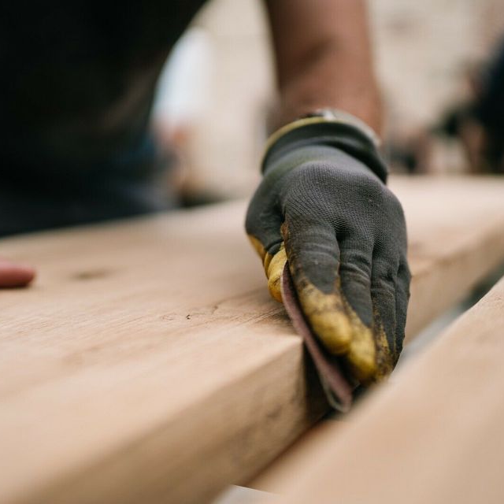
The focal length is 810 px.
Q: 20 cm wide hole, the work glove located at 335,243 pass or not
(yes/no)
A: Yes
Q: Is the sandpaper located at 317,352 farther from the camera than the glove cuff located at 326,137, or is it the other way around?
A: glove cuff
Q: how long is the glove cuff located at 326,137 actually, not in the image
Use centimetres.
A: 8.6
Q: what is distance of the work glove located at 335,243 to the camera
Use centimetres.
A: 52.3
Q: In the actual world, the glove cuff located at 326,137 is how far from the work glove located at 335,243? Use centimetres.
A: 15.7
